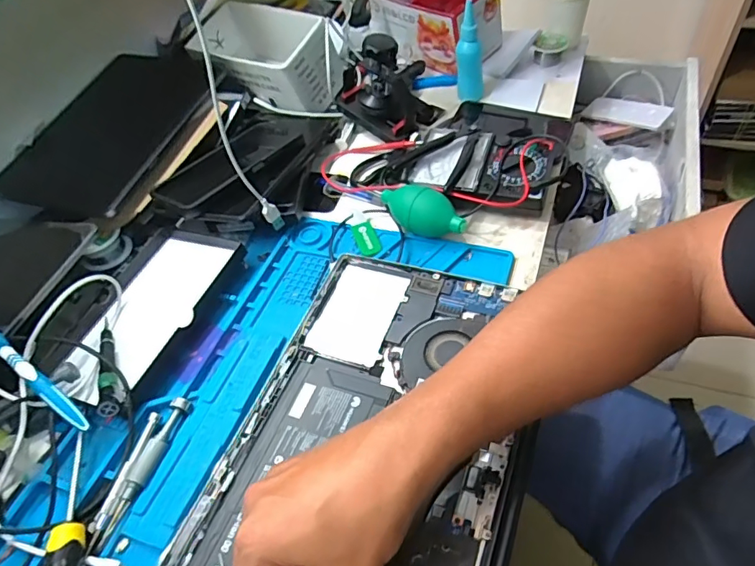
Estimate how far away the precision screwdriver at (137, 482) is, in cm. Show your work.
Edge pixels: (180, 396), (89, 554)
True size across the view ~ 14.3 cm
Size in the image = sqrt((180 - 89)**2 + (554 - 396)**2) = 182 px
Focal length ~ 490 px
Depth = focal length * true size / size in the image = 490 * 14.3 / 182 = 38.5 cm
